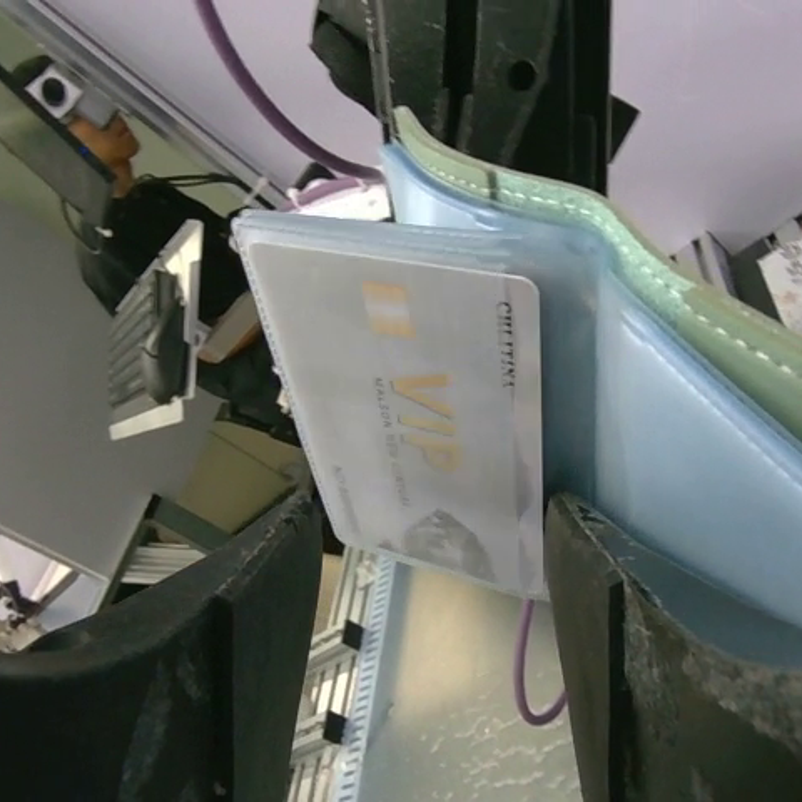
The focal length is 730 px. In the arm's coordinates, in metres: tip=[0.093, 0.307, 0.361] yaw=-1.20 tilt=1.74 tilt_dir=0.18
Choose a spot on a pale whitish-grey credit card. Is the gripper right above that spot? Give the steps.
Pale whitish-grey credit card: pixel (431, 418)
Where the gripper would land: (432, 498)
Offset right in the image ≈ 0.015 m
Offset up in the image ≈ -0.002 m
Image right, in the arm's axes = (cos(yaw), sin(yaw)) = (cos(-1.20), sin(-1.20)) = (0.362, -0.932)
Image up, in the arm's axes = (-sin(yaw), cos(yaw)) = (0.932, 0.362)
Move = offset right × image right + offset up × image up = 0.015 × (0.362, -0.932) + (-0.002) × (0.932, 0.362) = (0.004, -0.015) m
New position = tip + move = (0.093, 0.307) + (0.004, -0.015) = (0.097, 0.292) m
Length of the move = √(0.004² + (-0.015)²) = 0.016 m
Lined up (within 0.02 m)? 0.016 < 0.02, so yes
